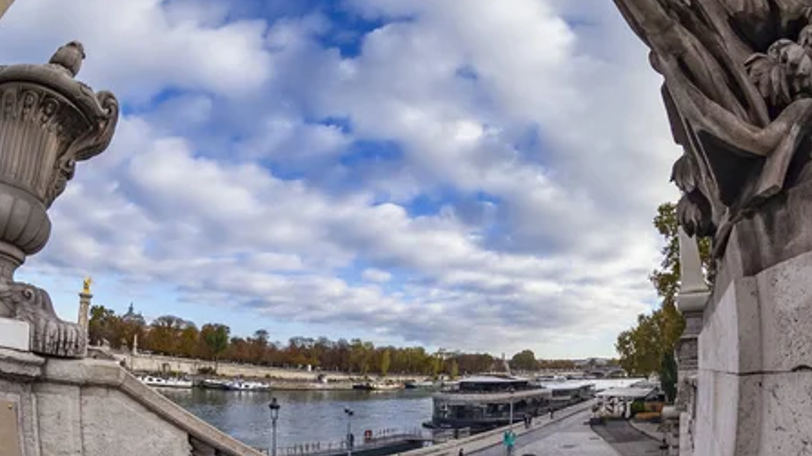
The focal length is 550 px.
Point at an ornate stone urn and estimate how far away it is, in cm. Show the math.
Position in the image: (22, 188)
Endpoints: (0, 315), (62, 46)
Span in the image = sqrt((62 - 0)**2 + (315 - 46)**2) = 276 px
Real span ~ 193.4 cm
Depth = focal length * real span / span in the image = 550 * 193.4 / 276 = 385.4 cm
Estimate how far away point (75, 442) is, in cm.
404.9
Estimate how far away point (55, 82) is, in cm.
390.7
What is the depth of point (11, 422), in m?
3.70
